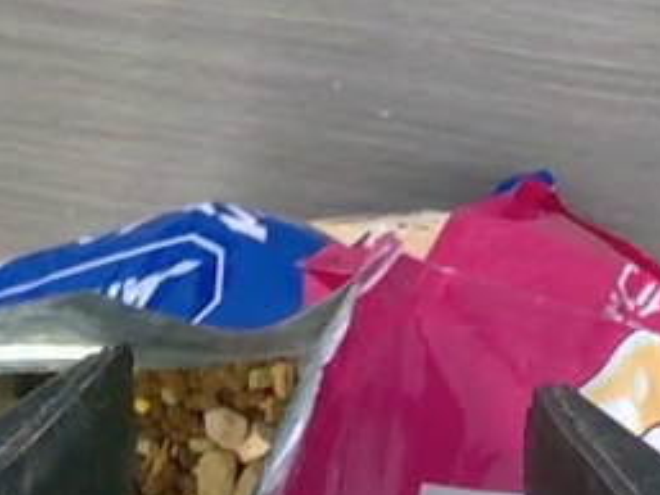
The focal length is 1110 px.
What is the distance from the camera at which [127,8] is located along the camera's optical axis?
0.46m

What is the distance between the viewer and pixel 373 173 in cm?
43.8

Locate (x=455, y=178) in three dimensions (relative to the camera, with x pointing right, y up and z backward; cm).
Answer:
(4.9, 2.7, -43.2)

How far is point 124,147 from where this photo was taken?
0.46 metres

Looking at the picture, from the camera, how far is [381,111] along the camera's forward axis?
437mm

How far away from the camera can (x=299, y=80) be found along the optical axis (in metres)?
0.44

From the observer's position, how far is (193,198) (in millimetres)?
454

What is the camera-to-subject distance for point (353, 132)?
0.44 m

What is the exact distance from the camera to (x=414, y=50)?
0.43m

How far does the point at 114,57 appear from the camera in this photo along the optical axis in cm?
45.6
